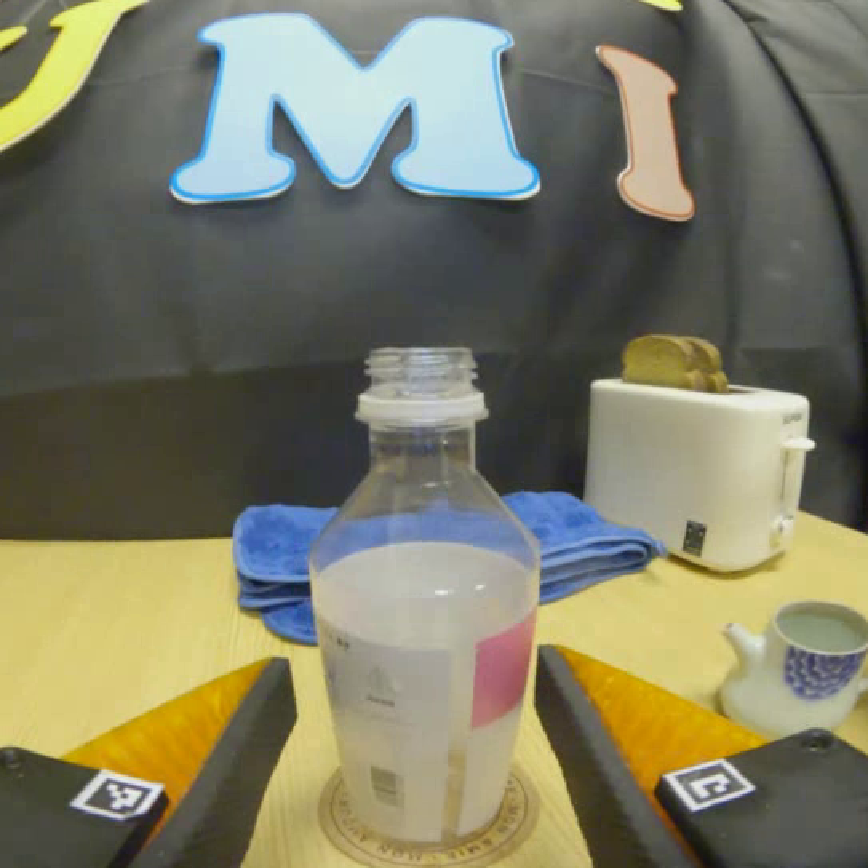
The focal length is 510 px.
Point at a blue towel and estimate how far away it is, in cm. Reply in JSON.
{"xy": [592, 549], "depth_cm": 37.6}
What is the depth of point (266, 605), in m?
0.331
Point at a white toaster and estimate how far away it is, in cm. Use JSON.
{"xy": [697, 453], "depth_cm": 38.5}
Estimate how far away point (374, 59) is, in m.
0.429
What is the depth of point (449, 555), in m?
0.112
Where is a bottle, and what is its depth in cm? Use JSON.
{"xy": [421, 553], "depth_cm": 11.2}
